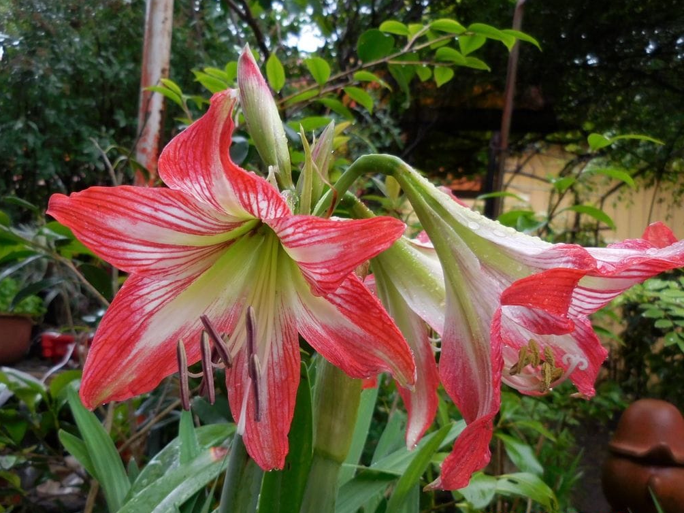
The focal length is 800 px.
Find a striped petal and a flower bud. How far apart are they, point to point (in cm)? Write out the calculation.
Striped petal: at (148, 228), depth ≈ 34.2 cm
Flower bud: at (263, 118), depth ≈ 33.6 cm
Difference in the image plane ≈ 6.7 cm
Depth difference = 34.2 - 33.6 = 0.6 cm
Straight-line distance = sqrt(difference in the image plane^2 + depth difference^2) = sqrt(6.7^2 + 0.6^2) = 6.7 cm
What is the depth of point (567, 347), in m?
0.360
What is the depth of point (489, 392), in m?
0.312
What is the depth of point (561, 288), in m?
0.291
